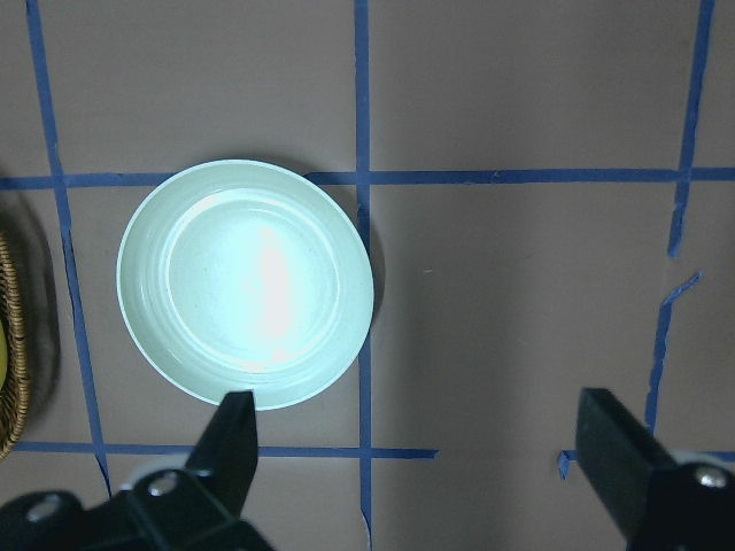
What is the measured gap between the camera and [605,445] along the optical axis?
0.128m

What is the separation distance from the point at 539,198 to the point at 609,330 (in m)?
0.122

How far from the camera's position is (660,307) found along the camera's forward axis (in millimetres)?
422

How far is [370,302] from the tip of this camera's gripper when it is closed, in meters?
0.251

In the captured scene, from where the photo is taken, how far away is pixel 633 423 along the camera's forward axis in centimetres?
12.4

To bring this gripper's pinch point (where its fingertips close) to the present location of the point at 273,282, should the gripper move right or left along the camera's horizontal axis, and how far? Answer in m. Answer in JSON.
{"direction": "left", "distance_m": 0.093}

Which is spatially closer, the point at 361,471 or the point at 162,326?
the point at 162,326

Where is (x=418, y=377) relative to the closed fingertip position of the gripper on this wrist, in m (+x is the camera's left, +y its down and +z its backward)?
(-0.023, 0.047, -0.286)

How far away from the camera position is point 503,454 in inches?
18.12

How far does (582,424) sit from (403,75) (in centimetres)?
30.8

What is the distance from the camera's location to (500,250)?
41.6 cm

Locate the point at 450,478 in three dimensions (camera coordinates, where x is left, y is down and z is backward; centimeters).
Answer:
(-6.5, 17.8, -46.8)

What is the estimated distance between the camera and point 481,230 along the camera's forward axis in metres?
0.413

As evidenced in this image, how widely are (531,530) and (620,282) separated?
0.777 feet

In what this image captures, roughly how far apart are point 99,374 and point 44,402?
0.196 ft

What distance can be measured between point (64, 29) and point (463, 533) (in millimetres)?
521

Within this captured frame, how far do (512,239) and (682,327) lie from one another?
155mm

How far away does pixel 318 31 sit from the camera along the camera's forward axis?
38.2cm

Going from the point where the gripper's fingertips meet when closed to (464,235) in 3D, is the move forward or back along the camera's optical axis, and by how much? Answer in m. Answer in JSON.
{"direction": "forward", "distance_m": 0.255}

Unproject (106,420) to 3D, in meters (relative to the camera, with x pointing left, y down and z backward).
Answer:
(0.237, 0.129, -0.469)

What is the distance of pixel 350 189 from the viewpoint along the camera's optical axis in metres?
0.409

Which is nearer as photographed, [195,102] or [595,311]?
[195,102]

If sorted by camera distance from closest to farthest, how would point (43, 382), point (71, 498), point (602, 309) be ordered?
point (71, 498), point (602, 309), point (43, 382)

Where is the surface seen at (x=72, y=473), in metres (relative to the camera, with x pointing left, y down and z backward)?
(0.275, 0.181, -0.484)

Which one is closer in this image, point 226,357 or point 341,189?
point 341,189

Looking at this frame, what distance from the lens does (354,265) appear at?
0.408m

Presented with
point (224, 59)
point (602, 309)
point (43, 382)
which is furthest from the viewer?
point (43, 382)
